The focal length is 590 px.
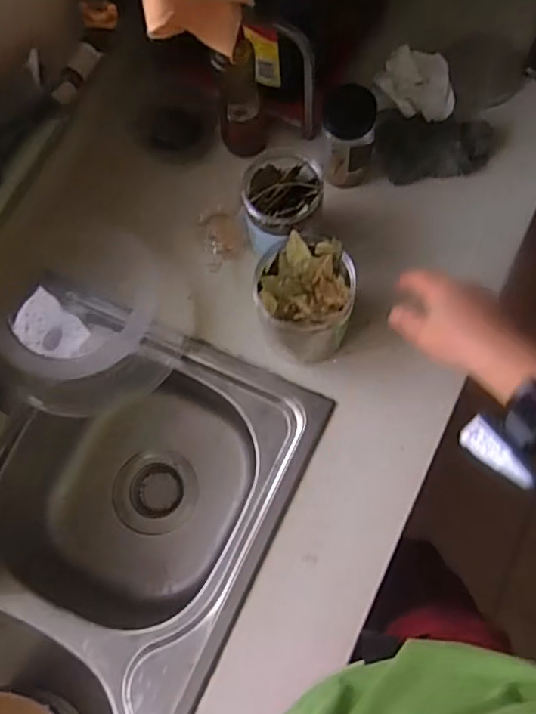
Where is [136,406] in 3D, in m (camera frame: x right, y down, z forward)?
(-0.182, 0.070, 0.814)

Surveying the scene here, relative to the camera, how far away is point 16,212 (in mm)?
702

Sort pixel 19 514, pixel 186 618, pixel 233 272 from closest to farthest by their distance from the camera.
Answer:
pixel 186 618 → pixel 233 272 → pixel 19 514

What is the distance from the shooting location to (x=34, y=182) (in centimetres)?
70.5

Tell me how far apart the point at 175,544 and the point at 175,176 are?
46.9 cm

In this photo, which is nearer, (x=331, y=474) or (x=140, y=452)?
(x=331, y=474)

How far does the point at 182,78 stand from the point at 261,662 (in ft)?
2.182

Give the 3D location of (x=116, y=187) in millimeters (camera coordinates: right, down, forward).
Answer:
(-182, -204, 716)

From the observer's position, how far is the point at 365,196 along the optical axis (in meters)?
0.702

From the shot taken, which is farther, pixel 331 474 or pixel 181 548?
pixel 181 548

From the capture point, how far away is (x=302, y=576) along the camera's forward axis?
0.596m

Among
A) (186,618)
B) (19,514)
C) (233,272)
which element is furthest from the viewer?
(19,514)

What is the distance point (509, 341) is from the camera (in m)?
0.459

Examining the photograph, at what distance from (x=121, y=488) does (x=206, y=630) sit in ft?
0.881

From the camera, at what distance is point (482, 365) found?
0.466m

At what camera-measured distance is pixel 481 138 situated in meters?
0.696

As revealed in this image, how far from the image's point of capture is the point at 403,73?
0.725 metres

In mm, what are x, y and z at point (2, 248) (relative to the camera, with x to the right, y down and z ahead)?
(-306, -125, 686)

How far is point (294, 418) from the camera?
0.642 metres

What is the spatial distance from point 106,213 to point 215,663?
0.513 meters

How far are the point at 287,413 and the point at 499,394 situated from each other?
255mm

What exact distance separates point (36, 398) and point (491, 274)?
0.545 meters

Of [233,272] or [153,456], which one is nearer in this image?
[233,272]
